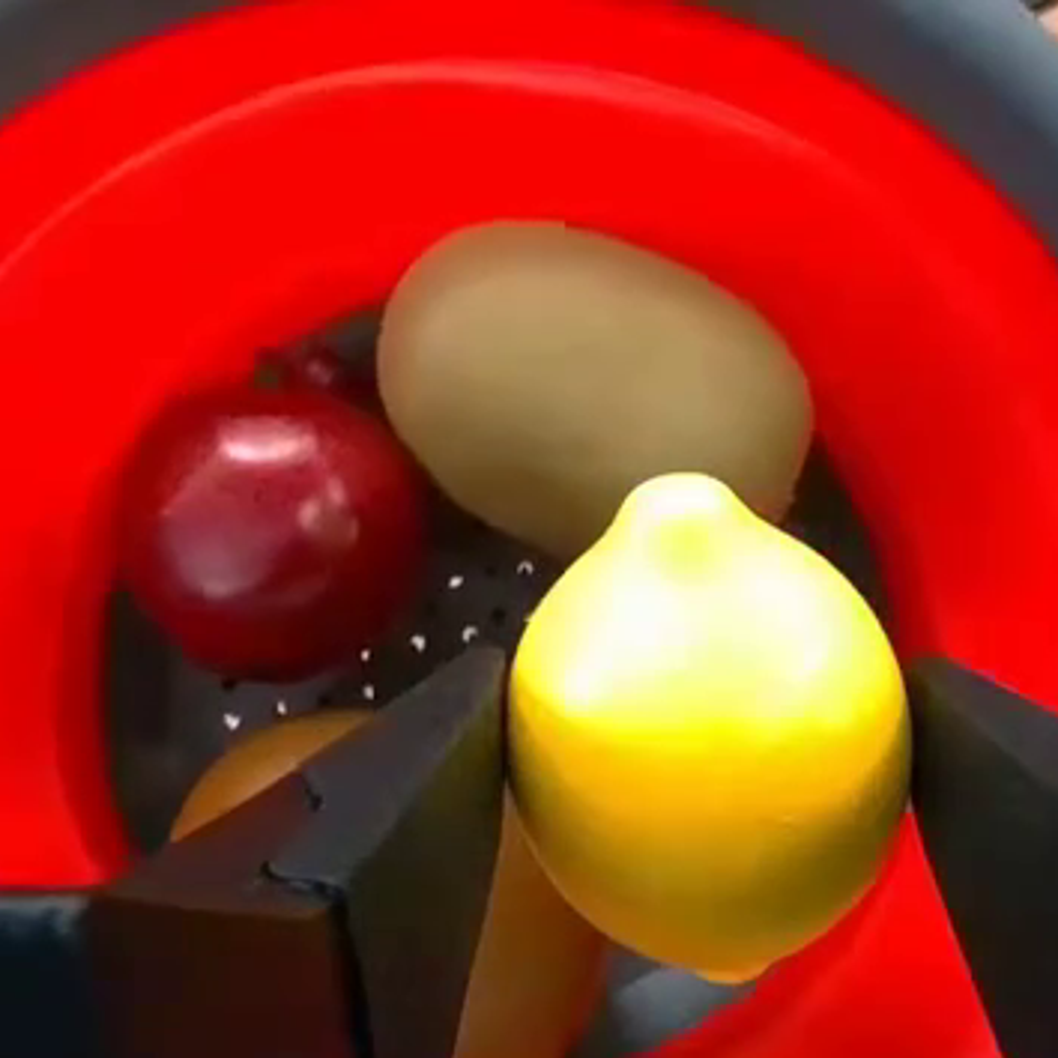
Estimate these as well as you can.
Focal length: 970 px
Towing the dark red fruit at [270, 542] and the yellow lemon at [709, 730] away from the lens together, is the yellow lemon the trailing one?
Yes
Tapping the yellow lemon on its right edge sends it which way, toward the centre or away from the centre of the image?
Toward the centre
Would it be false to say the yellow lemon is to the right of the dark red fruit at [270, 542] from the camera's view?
No
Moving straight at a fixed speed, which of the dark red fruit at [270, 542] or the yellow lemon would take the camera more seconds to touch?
The dark red fruit
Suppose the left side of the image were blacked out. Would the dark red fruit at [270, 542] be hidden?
Yes
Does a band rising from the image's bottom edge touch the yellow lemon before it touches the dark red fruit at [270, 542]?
Yes
